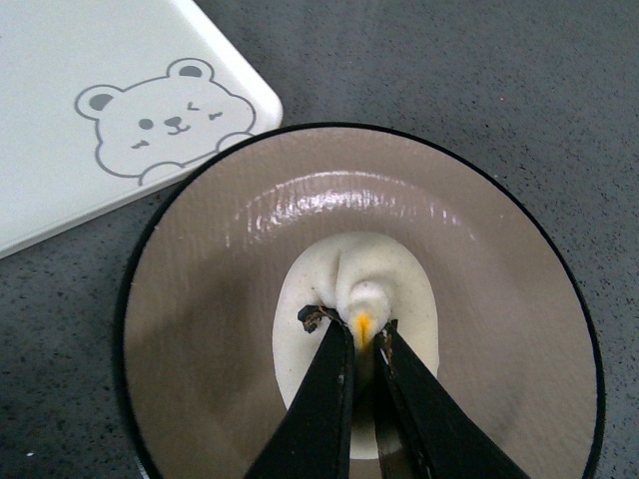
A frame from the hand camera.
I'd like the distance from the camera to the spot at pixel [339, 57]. 33.6 centimeters
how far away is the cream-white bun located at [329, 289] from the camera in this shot 10.2 centimeters
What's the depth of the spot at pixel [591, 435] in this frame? 16.4 centimeters
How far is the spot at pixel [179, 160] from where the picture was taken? 26.0 centimeters
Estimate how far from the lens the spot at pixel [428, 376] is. 7.7 centimeters
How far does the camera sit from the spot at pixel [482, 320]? 20.5 centimeters
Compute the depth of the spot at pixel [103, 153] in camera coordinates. 25.4 centimeters
